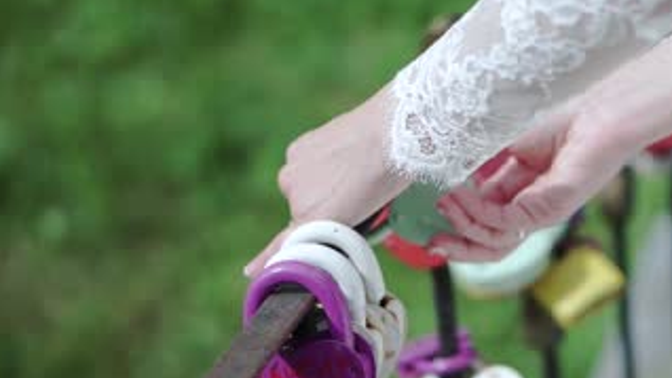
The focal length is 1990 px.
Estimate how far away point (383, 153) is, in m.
0.894
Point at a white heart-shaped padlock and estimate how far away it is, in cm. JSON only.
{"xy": [345, 284], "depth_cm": 88.1}
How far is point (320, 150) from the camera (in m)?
0.916
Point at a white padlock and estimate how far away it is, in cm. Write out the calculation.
Position in the image: (377, 296)
Edge pixels: (322, 220), (398, 357)
Apparent span = sqrt((398 - 322)^2 + (357 - 220)^2) = 157 px
Physical span: about 7.3 cm
Depth = focal length * physical span / apparent span = 1990 * 7.3 / 157 = 92.5 cm
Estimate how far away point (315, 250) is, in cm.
87.2
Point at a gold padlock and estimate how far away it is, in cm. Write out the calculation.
Position in the image: (577, 286)
Edge pixels: (542, 307), (613, 265)
Apparent span = sqrt((613 - 542)^2 + (307 - 265)^2) = 82 px
Physical span: about 5.2 cm
Depth = focal length * physical span / apparent span = 1990 * 5.2 / 82 = 126.2 cm
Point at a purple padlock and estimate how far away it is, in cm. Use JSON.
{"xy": [311, 370], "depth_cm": 88.5}
